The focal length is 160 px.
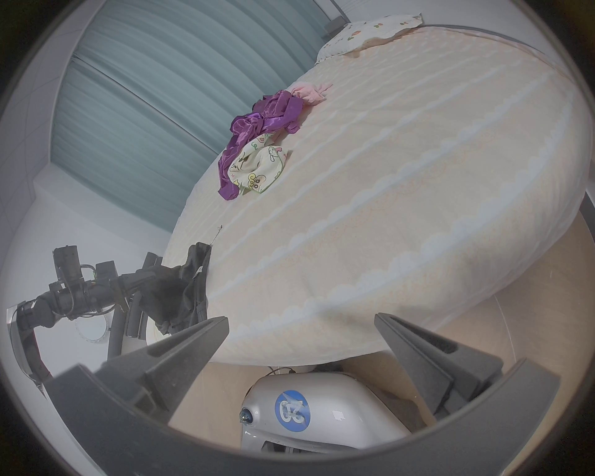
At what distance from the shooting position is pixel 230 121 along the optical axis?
4.190 feet

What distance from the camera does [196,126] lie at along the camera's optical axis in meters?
1.229

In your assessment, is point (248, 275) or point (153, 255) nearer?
point (248, 275)

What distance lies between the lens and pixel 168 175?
5.005 feet

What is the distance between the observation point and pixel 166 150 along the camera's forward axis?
51.32 inches

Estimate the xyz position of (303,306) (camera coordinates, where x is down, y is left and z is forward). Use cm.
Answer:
(6.6, -0.6, 14.9)

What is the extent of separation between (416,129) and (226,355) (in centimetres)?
42.7

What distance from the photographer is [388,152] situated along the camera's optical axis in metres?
0.156

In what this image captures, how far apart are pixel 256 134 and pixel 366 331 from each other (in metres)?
0.417

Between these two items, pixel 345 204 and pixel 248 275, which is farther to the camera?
pixel 248 275

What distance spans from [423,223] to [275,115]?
0.404 metres

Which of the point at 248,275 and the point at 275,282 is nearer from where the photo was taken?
the point at 275,282

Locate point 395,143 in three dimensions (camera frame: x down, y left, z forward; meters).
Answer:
(-0.112, -0.116, 0.154)

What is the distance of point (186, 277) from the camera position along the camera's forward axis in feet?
1.041

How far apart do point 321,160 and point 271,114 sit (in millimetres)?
243

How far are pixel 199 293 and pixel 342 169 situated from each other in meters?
0.335

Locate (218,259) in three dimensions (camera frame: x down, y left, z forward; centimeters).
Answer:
(4.4, 16.2, 30.9)

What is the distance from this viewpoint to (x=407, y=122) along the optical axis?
153mm

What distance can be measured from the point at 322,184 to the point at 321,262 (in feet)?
0.351

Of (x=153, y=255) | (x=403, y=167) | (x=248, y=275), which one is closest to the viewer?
(x=403, y=167)

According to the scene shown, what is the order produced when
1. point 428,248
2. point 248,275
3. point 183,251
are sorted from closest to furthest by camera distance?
point 428,248 → point 248,275 → point 183,251

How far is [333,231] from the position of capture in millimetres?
162

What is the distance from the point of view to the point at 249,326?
18.3 centimetres
